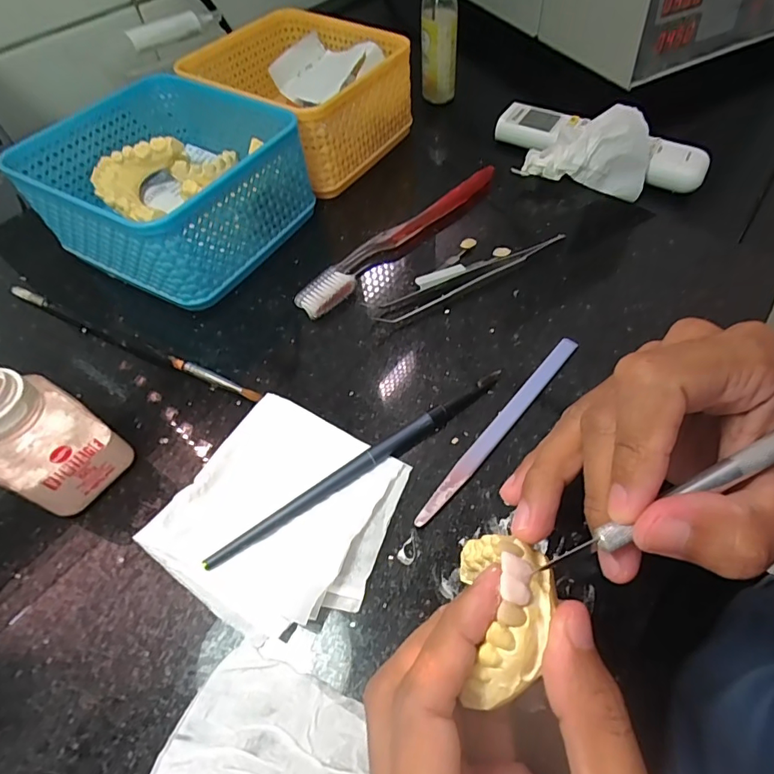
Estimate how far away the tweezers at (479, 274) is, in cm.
30.0
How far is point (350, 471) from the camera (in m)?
0.226
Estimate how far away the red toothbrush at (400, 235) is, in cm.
32.1
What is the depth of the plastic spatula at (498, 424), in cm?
24.6
